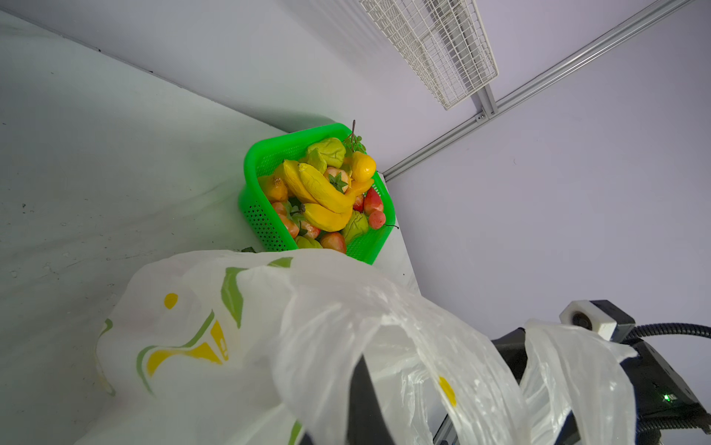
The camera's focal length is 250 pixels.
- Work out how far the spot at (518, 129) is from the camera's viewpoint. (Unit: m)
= 0.739
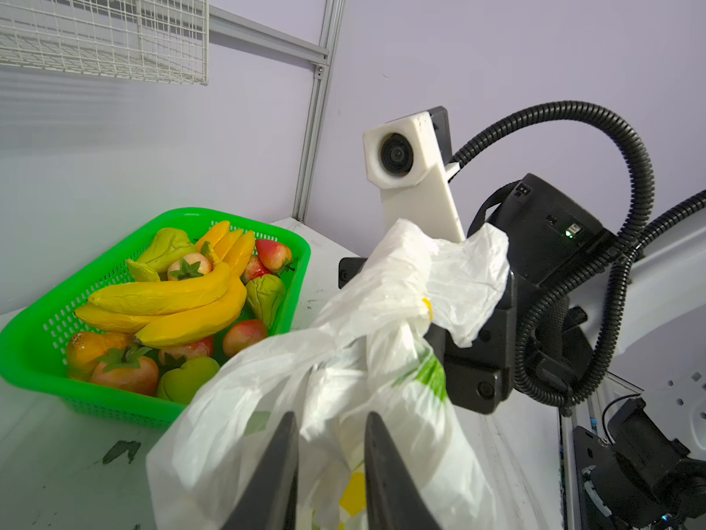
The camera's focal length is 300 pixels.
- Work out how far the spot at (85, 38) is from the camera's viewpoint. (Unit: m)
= 0.336
